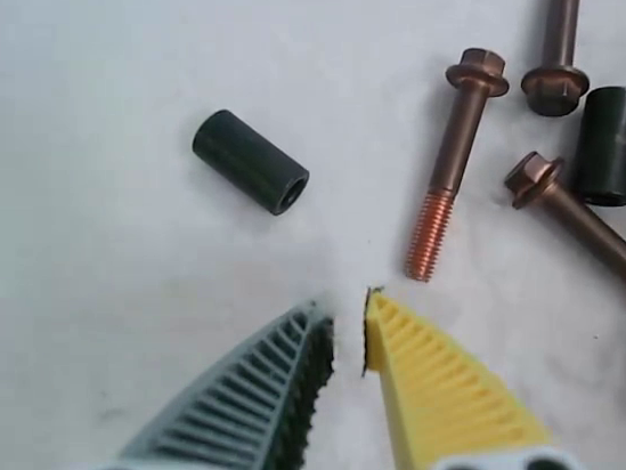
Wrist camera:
Teleop here, how wide is the lone sleeve so I can set the jaws?
About 18 mm.
Checking: how far is the copper-coloured bolt from my camera right now?
About 170 mm.
How long do you think the lone sleeve is?
About 39 mm.
